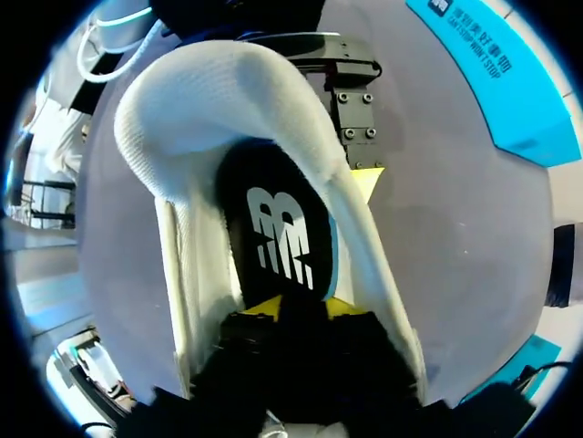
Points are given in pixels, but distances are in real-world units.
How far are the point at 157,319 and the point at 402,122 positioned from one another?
1.007 feet

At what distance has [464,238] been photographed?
13.5cm

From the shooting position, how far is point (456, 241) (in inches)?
5.33

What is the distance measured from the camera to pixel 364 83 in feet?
0.26

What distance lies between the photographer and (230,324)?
0.07 meters

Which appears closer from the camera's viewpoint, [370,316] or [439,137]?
[370,316]

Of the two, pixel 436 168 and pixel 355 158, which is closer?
pixel 355 158

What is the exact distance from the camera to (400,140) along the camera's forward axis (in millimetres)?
137

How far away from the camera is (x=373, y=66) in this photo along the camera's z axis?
0.07 metres

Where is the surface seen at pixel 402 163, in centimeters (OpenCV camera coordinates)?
(8.0, -5.0, 13.7)

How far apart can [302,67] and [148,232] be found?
0.606 ft

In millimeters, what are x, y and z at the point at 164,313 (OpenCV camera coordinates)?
(-139, 88, 138)

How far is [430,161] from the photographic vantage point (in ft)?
0.45

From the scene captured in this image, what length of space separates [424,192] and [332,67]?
12.0 cm

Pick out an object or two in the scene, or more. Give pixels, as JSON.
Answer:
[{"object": "black insole", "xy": [283, 229]}]

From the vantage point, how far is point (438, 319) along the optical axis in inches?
5.32

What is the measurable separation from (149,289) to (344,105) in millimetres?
224
